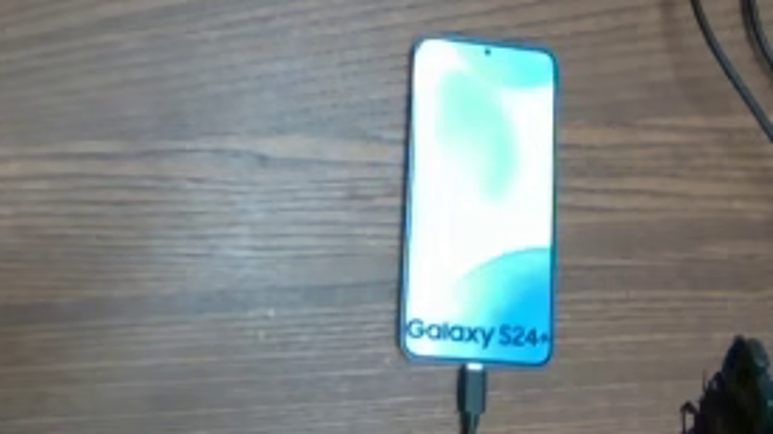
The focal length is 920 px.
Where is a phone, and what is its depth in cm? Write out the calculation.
Position in the image: (481, 232)
Endpoints: (474, 363), (489, 42)
Size in the image = √((489 − 474)² + (363 − 42)²) = 321 px
True size ≈ 15.8 cm
Distance from the camera = focal length × true size / size in the image = 920 × 15.8 / 321 = 45.3 cm
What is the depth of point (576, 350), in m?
0.45
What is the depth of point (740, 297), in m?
0.47
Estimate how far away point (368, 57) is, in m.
0.47
